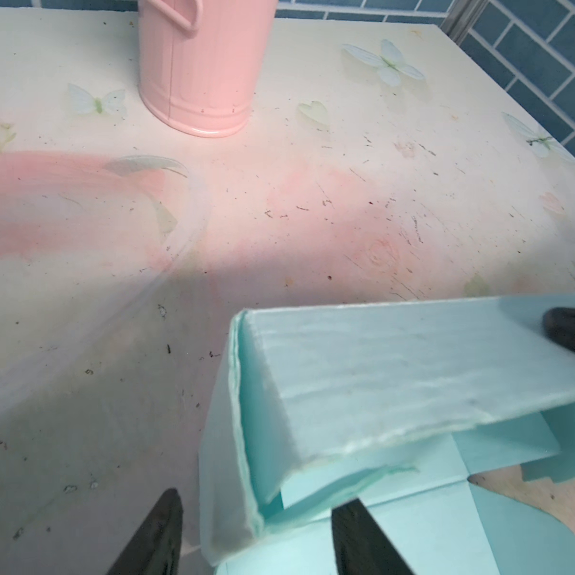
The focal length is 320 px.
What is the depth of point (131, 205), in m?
0.213
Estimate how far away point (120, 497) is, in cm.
14.3
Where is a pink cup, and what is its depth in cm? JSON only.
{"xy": [201, 51], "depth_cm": 21.0}
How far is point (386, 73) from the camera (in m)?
0.412
